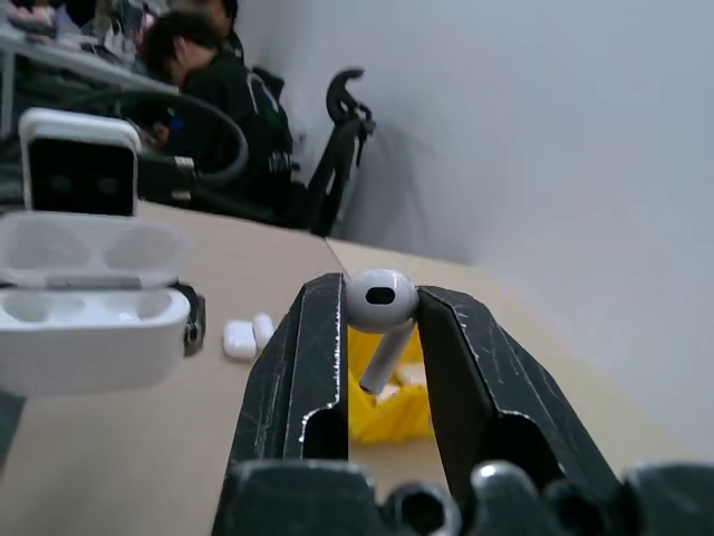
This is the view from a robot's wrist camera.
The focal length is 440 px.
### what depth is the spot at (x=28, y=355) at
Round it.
11cm.

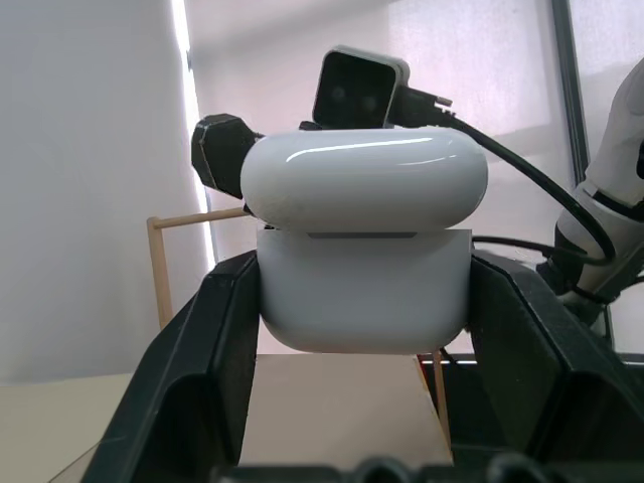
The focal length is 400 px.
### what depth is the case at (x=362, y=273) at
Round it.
9cm.

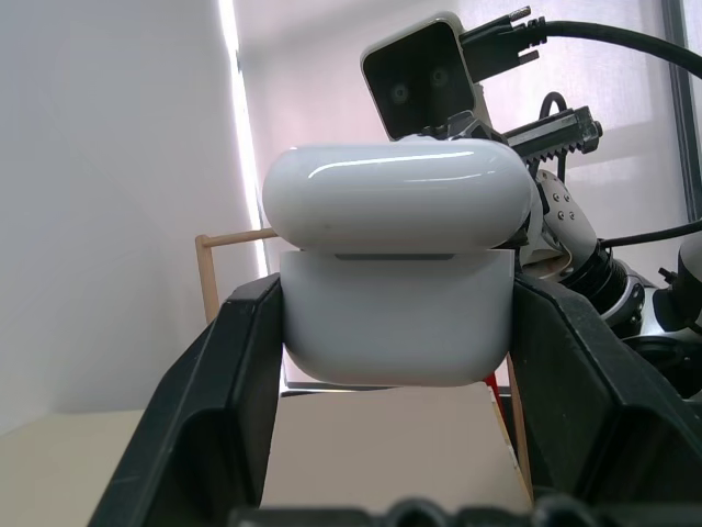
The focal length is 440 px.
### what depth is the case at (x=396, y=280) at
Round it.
9cm.

